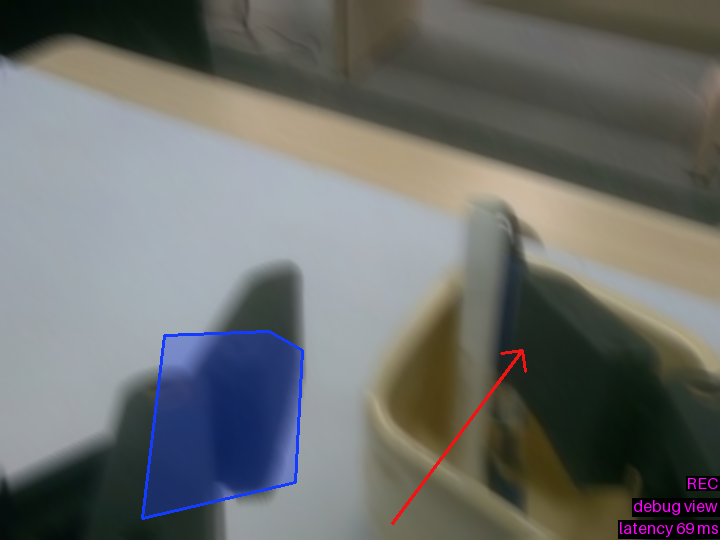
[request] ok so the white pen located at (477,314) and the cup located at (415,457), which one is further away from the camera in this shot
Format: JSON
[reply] {"estimate": "white pen"}
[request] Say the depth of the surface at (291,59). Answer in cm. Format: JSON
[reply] {"estimate_cm": 184.1}
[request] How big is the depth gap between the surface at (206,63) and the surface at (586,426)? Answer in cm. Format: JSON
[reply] {"estimate_cm": 130.7}
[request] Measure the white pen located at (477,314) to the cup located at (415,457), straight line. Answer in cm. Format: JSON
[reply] {"estimate_cm": 4.8}
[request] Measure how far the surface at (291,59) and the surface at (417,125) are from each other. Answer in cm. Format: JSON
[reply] {"estimate_cm": 61.0}
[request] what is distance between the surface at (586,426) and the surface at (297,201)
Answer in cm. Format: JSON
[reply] {"estimate_cm": 29.5}
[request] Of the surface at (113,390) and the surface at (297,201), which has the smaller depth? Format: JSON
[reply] {"estimate": "surface at (113,390)"}
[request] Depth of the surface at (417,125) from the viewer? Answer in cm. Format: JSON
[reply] {"estimate_cm": 157.6}
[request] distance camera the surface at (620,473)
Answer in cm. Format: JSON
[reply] {"estimate_cm": 7.3}
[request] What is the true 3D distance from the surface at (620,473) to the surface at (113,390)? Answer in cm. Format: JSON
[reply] {"estimate_cm": 24.8}
